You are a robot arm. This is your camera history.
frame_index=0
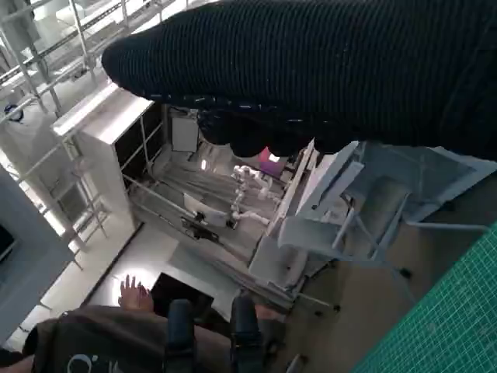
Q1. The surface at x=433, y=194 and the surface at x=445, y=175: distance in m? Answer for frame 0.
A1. approximately 0.16 m

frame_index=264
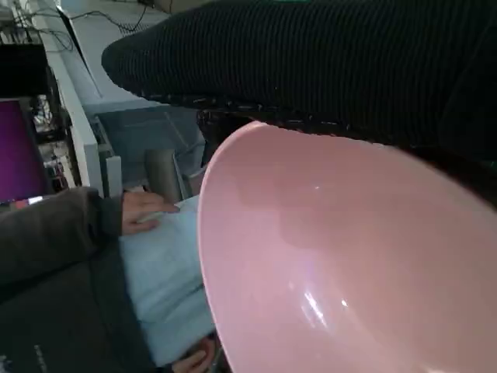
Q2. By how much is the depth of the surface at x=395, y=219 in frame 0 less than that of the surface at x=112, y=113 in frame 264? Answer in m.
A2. 0.24 m

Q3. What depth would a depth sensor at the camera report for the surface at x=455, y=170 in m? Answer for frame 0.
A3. approximately 1.65 m

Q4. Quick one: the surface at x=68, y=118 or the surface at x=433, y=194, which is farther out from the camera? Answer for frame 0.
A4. the surface at x=68, y=118

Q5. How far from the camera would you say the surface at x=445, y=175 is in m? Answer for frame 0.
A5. approximately 1.70 m

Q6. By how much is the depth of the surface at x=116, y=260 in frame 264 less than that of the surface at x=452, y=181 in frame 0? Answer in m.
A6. 1.14 m

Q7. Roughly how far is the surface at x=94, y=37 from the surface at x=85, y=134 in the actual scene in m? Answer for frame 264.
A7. approximately 0.96 m

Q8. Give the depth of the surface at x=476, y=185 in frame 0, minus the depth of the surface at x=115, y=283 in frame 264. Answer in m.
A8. 1.07 m

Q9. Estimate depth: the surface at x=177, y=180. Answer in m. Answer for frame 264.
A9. approximately 1.35 m

